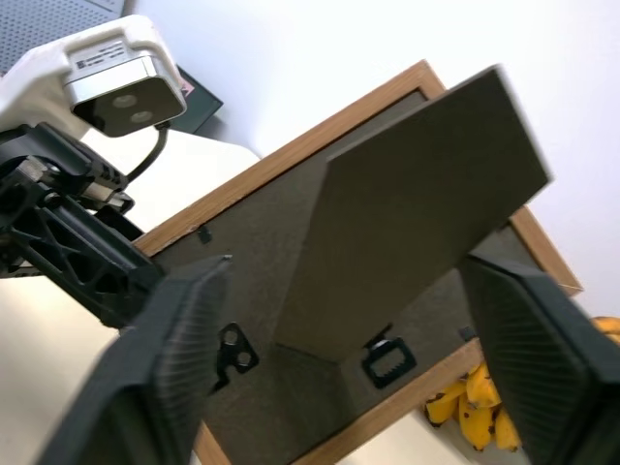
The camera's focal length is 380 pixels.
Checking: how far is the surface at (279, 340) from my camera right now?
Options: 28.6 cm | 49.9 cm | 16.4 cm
16.4 cm

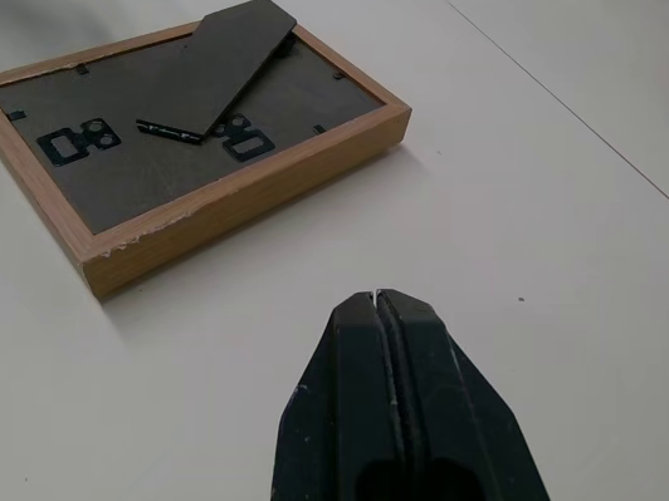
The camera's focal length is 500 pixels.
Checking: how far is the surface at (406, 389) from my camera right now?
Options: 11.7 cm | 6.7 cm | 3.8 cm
6.7 cm

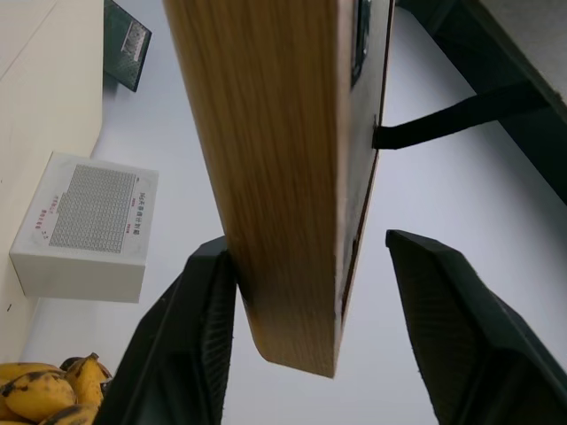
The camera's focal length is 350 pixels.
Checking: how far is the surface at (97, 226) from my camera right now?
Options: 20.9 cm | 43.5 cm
43.5 cm

